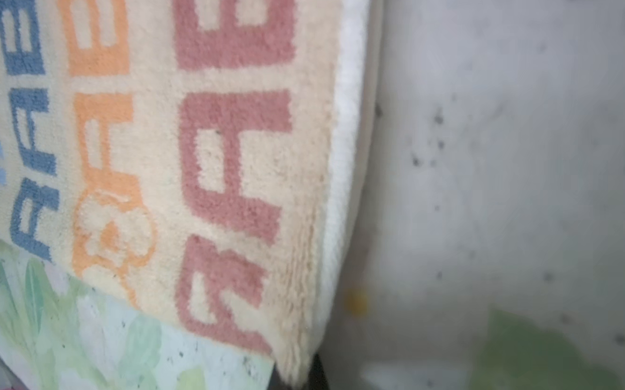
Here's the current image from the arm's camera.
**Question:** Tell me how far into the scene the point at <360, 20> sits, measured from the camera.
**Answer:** Somewhere near 3 in.

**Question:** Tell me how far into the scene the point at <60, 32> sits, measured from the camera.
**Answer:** Somewhere near 5 in.

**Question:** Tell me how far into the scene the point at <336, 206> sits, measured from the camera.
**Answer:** Somewhere near 3 in.

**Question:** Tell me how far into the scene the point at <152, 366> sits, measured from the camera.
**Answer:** Somewhere near 6 in.

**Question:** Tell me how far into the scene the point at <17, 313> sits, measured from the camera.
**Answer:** Somewhere near 9 in.

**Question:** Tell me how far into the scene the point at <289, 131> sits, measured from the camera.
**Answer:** Somewhere near 3 in.

